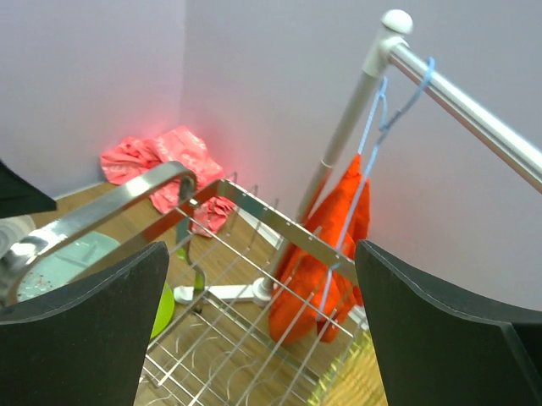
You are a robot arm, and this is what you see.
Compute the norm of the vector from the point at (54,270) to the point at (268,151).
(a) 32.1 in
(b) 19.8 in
b
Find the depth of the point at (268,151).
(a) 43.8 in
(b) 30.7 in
b
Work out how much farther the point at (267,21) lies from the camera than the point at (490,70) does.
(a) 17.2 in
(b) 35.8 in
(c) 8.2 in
c
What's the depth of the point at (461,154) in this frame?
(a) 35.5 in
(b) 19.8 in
b
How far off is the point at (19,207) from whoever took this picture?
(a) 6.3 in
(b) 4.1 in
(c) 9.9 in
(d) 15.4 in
d
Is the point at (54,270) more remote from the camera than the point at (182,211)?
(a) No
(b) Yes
b
